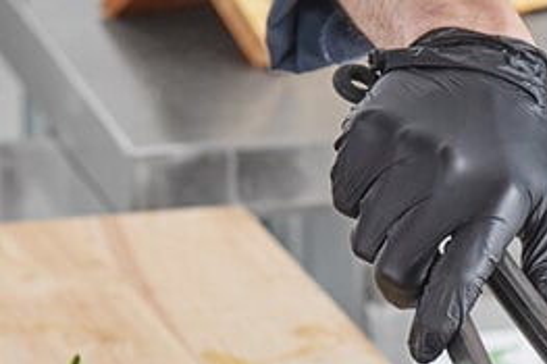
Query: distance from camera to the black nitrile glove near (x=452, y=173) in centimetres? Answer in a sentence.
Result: The black nitrile glove near (x=452, y=173) sits about 149 cm away.
